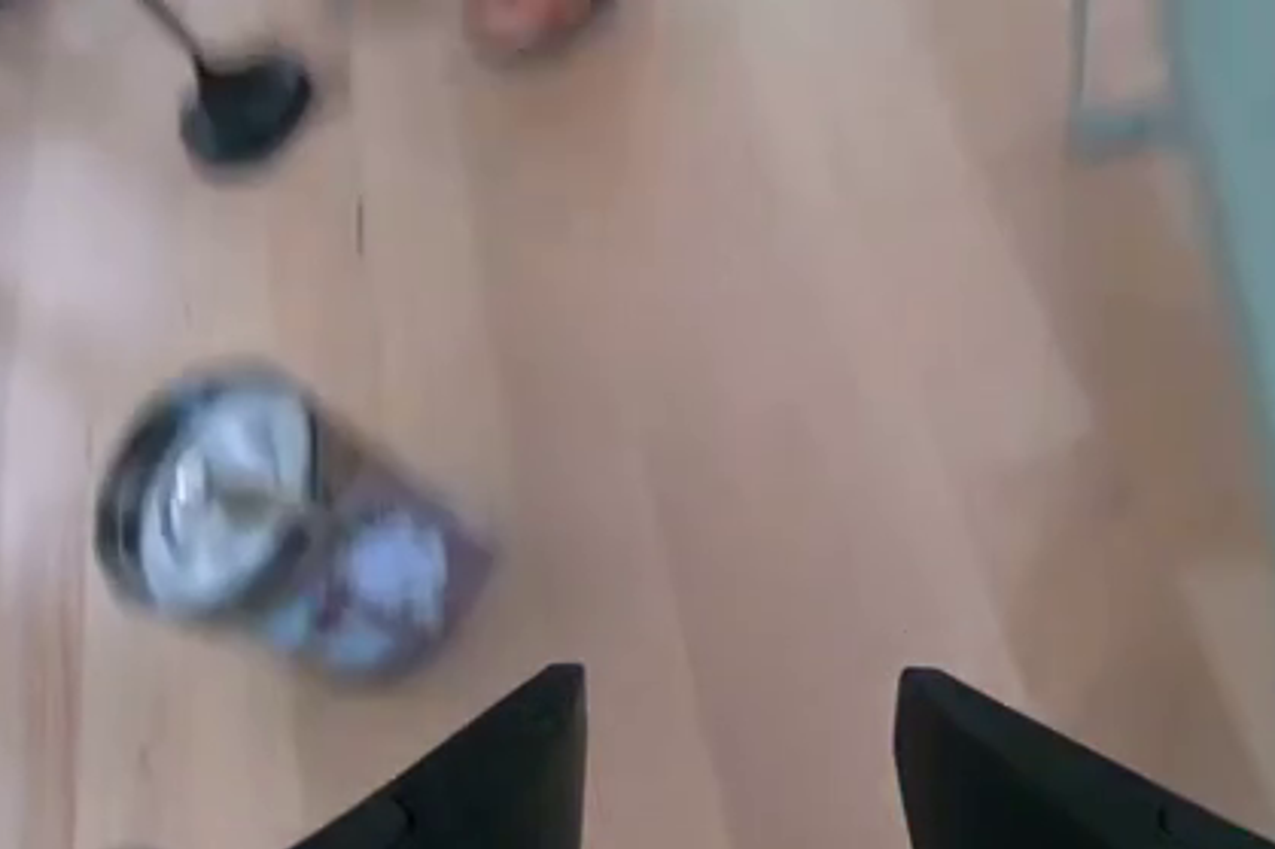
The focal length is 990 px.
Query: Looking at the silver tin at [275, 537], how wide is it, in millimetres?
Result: Just about 64 millimetres.
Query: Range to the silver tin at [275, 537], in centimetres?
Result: I'd estimate 26.1 centimetres.
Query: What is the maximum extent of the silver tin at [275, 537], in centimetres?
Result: I'd guess 11.3 centimetres.
